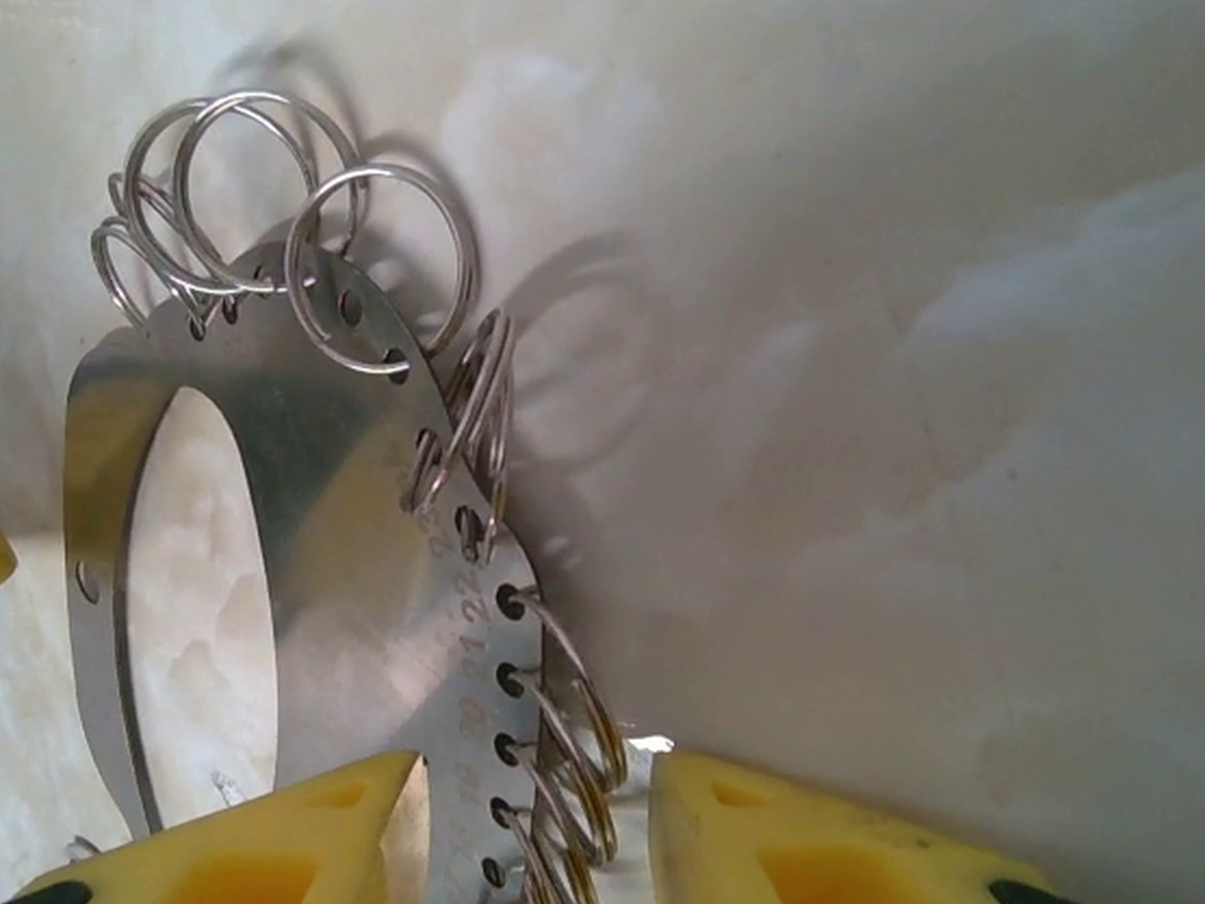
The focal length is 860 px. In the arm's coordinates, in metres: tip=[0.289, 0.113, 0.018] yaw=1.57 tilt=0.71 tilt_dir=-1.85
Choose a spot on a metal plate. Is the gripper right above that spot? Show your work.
Metal plate: pixel (393, 634)
Spot straight below the gripper: (574, 768)
Error right in the image ~ -0.029 m
Error up in the image ~ 0.009 m
Image right, in the arm's axes = (cos(yaw), sin(yaw)) = (cos(1.57), sin(1.57)) = (0.001, 1.000)
Image up, in the arm's axes = (-sin(yaw), cos(yaw)) = (-1.000, 0.001)
Move = error right * image right + error up * image up = -0.029 * (0.001, 1.000) + 0.009 * (-1.000, 0.001) = (-0.009, -0.029) m
Goal = tip + move = (0.289, 0.113) + (-0.009, -0.029) = (0.280, 0.084) m
Distance to move = sqrt((-0.009)**2 + (-0.029)**2) = 0.030 m
Lined up (within 0.02 m)? 0.030 >= 0.02, so no
